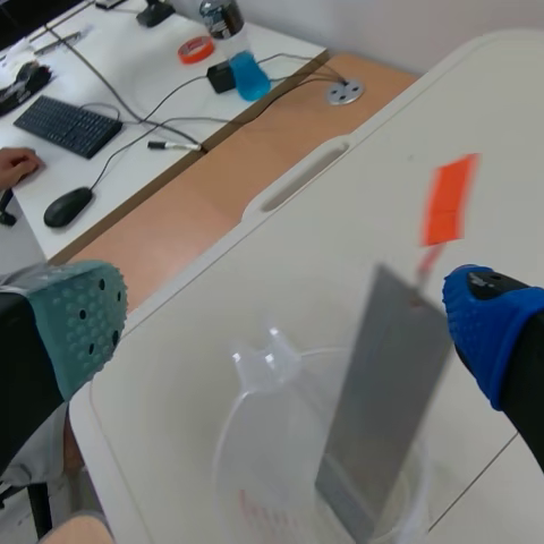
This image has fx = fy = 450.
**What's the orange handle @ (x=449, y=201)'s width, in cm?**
3.0 cm

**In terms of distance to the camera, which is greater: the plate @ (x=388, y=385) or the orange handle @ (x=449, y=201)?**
the orange handle

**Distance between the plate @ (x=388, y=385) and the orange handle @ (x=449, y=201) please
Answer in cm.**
20.9 cm

